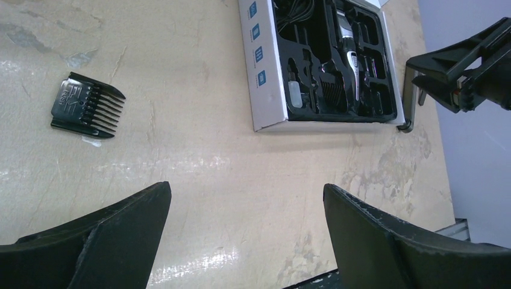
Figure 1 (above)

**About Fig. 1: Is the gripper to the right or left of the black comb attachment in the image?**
right

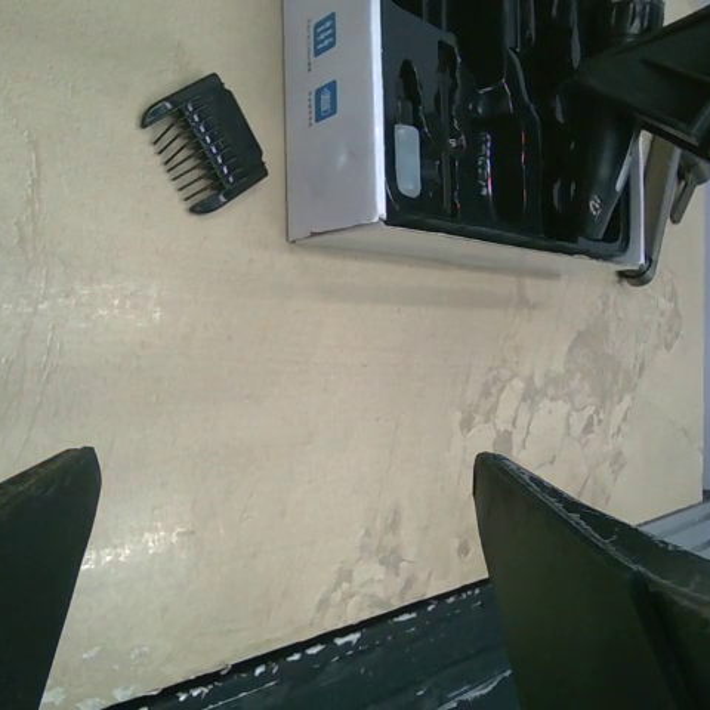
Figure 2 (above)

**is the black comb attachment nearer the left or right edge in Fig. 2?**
left

